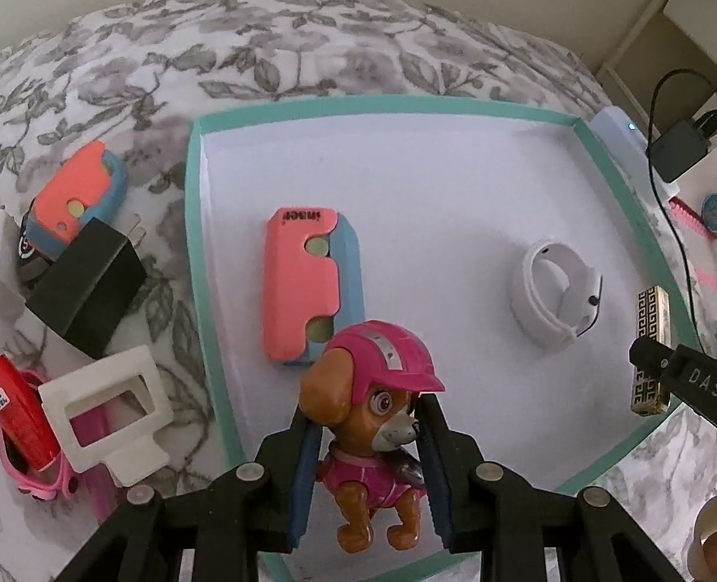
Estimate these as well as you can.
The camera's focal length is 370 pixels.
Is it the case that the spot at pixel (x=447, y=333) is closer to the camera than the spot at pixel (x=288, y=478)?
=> no
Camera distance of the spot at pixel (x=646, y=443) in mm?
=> 170 millimeters
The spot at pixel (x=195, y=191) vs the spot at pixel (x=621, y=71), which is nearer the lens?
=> the spot at pixel (x=195, y=191)
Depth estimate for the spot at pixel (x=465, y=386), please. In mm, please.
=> 162 millimeters
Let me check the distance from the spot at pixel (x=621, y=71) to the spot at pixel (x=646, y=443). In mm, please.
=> 580 millimeters
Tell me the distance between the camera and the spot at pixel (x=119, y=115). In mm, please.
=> 195 millimeters
